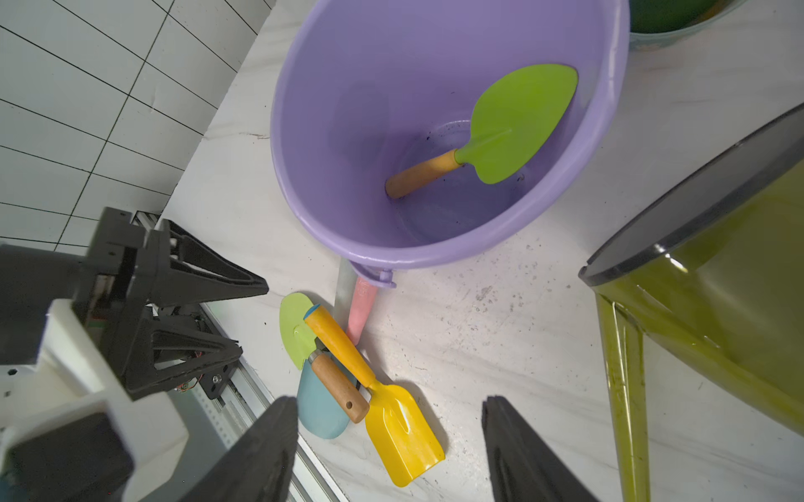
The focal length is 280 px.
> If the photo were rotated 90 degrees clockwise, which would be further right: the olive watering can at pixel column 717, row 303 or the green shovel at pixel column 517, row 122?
the green shovel
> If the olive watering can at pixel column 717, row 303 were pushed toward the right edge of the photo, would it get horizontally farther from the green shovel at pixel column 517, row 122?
yes
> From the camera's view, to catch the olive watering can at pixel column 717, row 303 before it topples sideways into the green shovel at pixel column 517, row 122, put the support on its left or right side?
left
